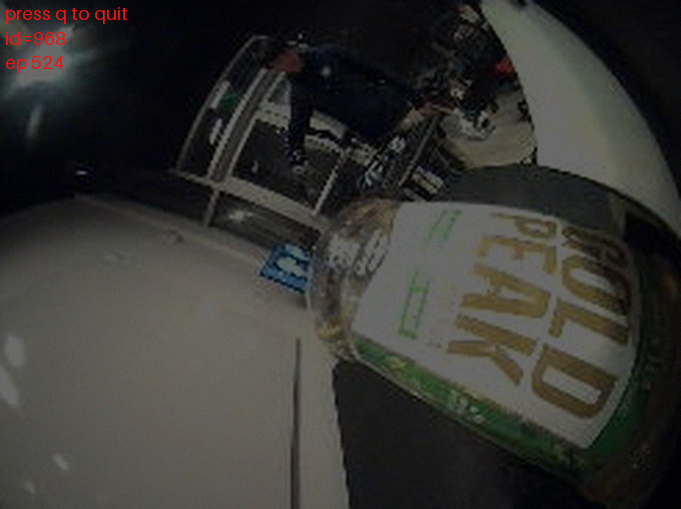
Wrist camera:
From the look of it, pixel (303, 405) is 23.3 in from the camera.
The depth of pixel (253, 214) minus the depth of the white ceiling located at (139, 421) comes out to 79.8 in.
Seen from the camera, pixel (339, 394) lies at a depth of 23.6 in.
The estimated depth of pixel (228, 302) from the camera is 39.5 in.
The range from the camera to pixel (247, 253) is 69.2 in.
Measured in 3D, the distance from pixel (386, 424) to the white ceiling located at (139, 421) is 25.1 in.
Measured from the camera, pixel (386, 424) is 14.6 in away.
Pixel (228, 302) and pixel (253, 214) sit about 59.4 in from each other.
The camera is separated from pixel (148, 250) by 45.7 in.
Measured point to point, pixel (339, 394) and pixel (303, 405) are 5.5 in apart.
